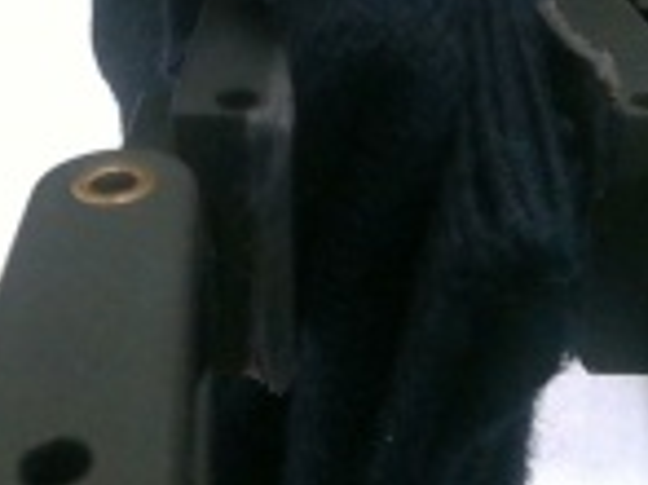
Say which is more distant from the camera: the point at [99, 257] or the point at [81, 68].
The point at [81, 68].
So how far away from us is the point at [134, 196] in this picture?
7.7cm.
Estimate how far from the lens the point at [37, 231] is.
7.3cm.
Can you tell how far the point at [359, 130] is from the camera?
8.7cm.
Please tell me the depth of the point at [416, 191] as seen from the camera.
8.7cm.
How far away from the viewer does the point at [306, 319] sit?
9.4cm.
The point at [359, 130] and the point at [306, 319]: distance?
2.0cm.
